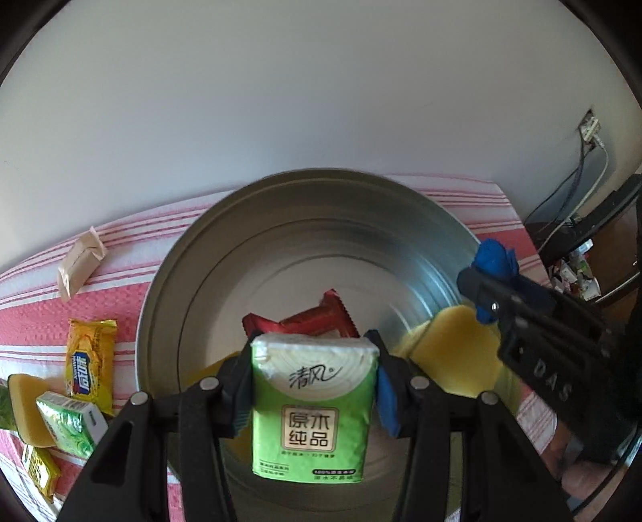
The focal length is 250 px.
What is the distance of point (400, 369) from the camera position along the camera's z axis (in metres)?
0.09

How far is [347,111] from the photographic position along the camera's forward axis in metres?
0.23

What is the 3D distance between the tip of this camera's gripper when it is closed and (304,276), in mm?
70

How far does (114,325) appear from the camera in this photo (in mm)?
137

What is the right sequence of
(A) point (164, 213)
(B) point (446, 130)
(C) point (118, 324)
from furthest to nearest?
(B) point (446, 130)
(A) point (164, 213)
(C) point (118, 324)

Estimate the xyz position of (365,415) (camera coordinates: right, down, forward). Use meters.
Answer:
(0.019, 0.059, 0.087)

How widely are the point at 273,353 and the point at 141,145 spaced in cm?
20.7

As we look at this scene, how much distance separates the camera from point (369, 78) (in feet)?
0.64

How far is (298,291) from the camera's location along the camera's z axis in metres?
0.19

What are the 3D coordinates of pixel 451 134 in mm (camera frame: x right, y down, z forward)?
(187, -193, 270)

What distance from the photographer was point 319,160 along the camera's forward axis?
268 millimetres

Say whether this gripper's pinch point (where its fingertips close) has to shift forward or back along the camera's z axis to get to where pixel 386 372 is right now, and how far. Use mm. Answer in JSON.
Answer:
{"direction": "back", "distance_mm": 43}

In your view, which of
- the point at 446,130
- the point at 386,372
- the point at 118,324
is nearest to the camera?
the point at 386,372

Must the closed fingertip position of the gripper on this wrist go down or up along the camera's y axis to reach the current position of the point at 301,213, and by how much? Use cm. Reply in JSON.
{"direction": "up", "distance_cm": 8.2}

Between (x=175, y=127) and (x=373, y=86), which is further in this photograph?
(x=373, y=86)

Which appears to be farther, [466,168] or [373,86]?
[466,168]

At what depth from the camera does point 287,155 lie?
245 mm

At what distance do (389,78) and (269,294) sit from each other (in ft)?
0.84

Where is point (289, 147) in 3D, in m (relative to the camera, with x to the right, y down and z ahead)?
(-0.031, -0.134, 0.240)

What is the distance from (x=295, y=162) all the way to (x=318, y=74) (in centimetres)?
10.6

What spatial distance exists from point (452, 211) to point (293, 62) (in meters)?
0.24

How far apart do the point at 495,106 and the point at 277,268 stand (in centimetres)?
38.7

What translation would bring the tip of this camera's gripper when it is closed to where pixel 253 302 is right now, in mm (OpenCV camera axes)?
(-48, -12, 46)

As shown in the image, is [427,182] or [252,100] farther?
[427,182]

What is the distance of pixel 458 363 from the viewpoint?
0.12 m

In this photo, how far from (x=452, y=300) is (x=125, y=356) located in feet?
0.90

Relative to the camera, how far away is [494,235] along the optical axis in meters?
0.26
